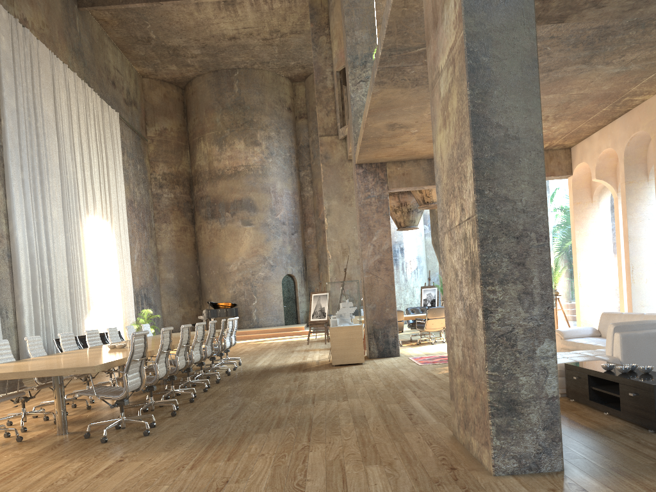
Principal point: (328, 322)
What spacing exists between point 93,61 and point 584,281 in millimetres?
17145

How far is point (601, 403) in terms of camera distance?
505 centimetres

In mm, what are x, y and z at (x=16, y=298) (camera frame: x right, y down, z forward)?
(-7219, -540, 13067)

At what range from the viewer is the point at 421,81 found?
7058 millimetres

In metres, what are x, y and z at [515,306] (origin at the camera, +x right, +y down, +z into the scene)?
(1.16, -0.10, 3.48)

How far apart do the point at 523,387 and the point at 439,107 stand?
2.18m

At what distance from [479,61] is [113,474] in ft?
12.5

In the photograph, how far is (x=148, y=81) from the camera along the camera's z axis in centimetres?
2459

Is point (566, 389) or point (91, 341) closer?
point (566, 389)

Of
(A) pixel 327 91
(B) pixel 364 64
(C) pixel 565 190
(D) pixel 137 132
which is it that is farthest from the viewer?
(C) pixel 565 190

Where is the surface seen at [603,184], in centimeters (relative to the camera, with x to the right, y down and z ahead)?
(506, -253, 1034)

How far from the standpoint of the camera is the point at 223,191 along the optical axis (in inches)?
965

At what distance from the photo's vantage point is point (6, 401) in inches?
348

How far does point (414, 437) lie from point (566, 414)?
4.88ft

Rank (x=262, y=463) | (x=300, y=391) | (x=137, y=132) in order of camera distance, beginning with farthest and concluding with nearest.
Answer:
(x=137, y=132) → (x=300, y=391) → (x=262, y=463)

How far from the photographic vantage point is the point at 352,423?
5349 mm

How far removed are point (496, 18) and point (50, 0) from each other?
17.2 metres

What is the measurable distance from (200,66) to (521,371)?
78.9ft

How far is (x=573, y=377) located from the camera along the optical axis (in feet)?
18.0

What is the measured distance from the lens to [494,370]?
138 inches

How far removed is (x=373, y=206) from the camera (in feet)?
36.4

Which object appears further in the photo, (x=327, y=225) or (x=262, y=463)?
(x=327, y=225)

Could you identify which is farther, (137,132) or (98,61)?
(137,132)
